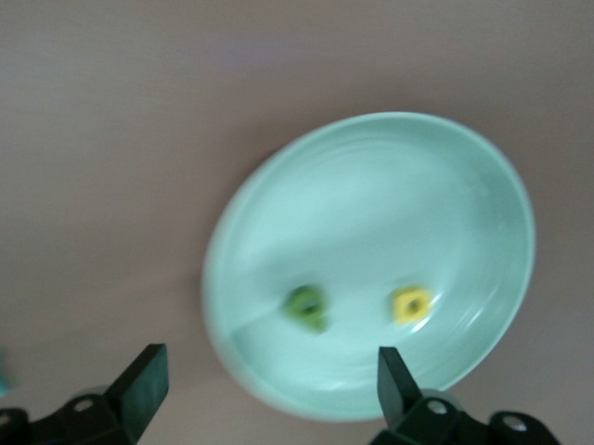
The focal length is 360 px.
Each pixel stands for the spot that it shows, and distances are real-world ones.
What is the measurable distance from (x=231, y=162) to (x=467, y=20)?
15.2 centimetres

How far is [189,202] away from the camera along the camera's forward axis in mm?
204

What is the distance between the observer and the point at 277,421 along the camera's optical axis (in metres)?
0.266

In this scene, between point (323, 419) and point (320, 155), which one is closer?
point (320, 155)

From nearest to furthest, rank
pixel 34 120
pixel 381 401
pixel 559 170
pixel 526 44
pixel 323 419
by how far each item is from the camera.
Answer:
pixel 381 401
pixel 34 120
pixel 526 44
pixel 559 170
pixel 323 419

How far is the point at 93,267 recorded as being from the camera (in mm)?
207

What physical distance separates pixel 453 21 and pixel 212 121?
0.142 metres

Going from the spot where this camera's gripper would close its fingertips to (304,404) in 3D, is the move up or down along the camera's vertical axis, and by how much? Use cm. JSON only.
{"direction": "down", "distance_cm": 6.2}

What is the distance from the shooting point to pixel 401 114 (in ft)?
0.586

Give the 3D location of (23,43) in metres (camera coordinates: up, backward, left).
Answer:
(0.086, -0.168, 0.130)

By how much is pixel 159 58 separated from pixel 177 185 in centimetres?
6.5

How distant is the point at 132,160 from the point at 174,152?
23mm

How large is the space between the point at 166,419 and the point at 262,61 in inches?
9.55

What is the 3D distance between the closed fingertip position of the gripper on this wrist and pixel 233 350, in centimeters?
6.1

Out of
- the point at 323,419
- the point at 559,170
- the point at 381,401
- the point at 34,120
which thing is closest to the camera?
the point at 381,401

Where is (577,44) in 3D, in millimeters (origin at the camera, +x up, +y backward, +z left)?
(106, -209, -163)

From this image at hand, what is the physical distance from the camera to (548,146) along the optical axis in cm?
22.7

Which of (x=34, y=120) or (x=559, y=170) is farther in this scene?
(x=559, y=170)

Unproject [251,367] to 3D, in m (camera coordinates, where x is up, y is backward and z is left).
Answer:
(-0.090, -0.225, 0.030)

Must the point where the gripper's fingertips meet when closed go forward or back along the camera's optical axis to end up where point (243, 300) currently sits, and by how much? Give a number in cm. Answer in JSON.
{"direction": "forward", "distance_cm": 5.5}

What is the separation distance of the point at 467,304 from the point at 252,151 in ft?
0.580

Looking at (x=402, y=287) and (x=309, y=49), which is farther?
(x=402, y=287)

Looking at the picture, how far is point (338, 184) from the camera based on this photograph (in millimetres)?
208

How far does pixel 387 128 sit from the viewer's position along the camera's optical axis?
7.54 inches

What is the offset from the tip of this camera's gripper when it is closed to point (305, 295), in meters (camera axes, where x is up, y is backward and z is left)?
(0.015, -0.062, -0.015)

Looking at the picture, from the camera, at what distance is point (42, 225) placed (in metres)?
0.196

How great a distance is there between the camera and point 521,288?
0.227 m
